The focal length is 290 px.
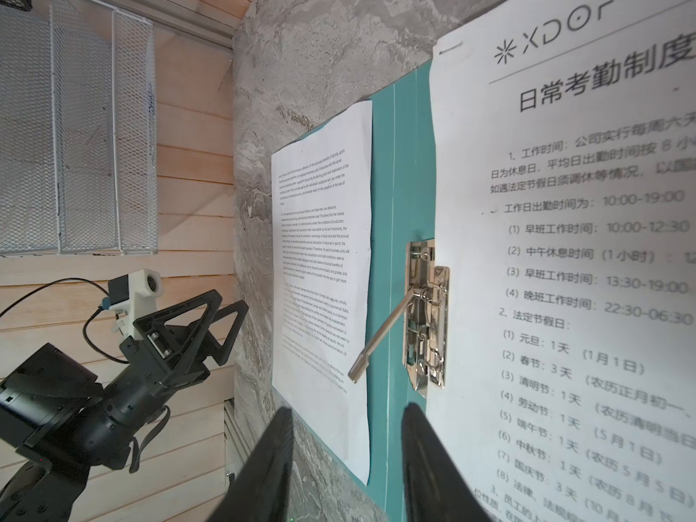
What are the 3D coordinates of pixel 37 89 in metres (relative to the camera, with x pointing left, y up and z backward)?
(0.414, 0.214, -0.373)

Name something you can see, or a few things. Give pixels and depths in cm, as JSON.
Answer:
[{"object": "logo heading", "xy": [540, 38], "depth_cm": 13.3}, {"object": "silver clip", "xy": [429, 316], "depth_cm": 18.8}]

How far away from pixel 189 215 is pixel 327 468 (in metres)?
0.502

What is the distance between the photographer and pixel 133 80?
42.3 cm

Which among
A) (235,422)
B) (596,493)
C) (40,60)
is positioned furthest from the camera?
(235,422)

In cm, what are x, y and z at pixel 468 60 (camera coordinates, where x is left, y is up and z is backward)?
(-6.6, 10.4, -16.1)

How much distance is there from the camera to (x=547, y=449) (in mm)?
138

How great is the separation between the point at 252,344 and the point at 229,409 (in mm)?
246

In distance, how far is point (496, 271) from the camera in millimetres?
154

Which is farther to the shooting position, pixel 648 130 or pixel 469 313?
pixel 469 313

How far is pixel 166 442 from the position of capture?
60.8 cm

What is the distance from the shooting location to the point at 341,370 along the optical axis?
0.277 m

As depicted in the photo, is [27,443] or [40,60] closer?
[27,443]

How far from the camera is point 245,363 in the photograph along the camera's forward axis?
0.530 m

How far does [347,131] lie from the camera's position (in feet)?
0.819

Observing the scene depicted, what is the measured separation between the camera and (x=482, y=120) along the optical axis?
0.514 feet

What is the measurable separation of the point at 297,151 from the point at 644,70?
281 mm

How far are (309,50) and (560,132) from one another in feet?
0.894
